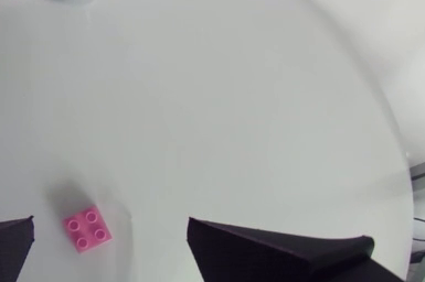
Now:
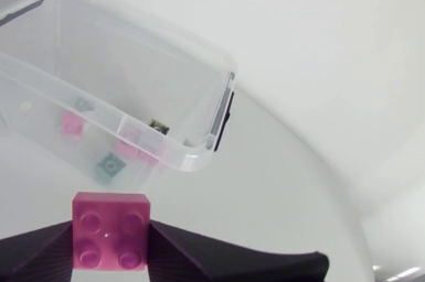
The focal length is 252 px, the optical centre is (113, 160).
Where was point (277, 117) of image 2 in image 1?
out of view
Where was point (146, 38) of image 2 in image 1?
out of view
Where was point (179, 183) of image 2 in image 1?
out of view
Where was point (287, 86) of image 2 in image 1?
out of view
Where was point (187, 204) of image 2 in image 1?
[148, 5]
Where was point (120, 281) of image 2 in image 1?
[72, 71]
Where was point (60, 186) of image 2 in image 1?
[15, 10]
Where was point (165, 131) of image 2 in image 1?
out of view
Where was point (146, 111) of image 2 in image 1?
out of view
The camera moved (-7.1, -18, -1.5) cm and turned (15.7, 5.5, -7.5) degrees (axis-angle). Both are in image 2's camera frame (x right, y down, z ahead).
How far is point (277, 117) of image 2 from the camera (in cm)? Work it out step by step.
Match in image 1: out of view, so can't triangulate
Estimated depth ~ 50.5 cm
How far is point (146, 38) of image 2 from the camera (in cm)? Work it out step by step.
Match in image 1: out of view, so can't triangulate
Estimated depth ~ 30.5 cm
